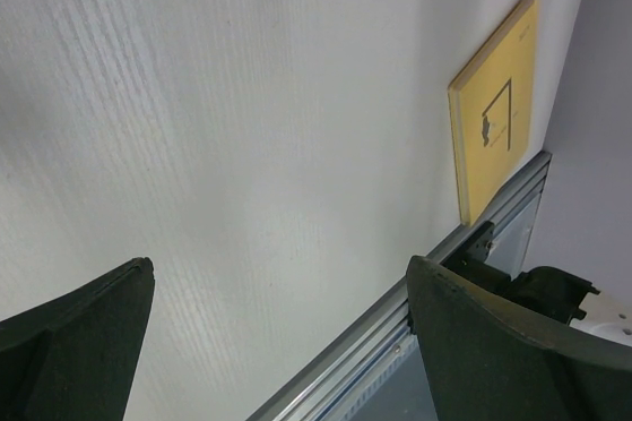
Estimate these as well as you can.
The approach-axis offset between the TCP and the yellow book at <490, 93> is 11.7 inches.
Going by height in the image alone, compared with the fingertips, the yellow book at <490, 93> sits higher.
